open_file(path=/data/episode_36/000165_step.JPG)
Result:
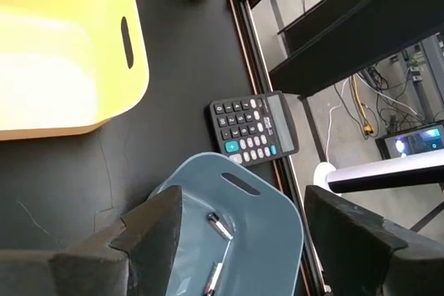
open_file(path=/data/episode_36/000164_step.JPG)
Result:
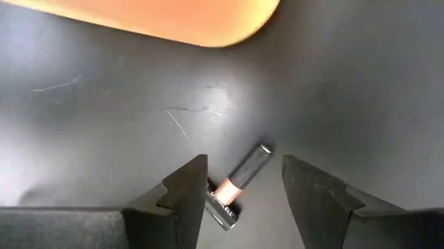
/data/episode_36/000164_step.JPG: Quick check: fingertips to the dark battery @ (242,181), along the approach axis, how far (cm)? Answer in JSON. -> {"value_cm": 3.7}
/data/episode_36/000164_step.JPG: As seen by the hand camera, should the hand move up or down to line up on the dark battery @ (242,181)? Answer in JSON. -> {"value": "down"}
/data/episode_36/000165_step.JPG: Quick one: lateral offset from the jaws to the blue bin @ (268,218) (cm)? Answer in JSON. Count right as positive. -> {"right_cm": 6.2}
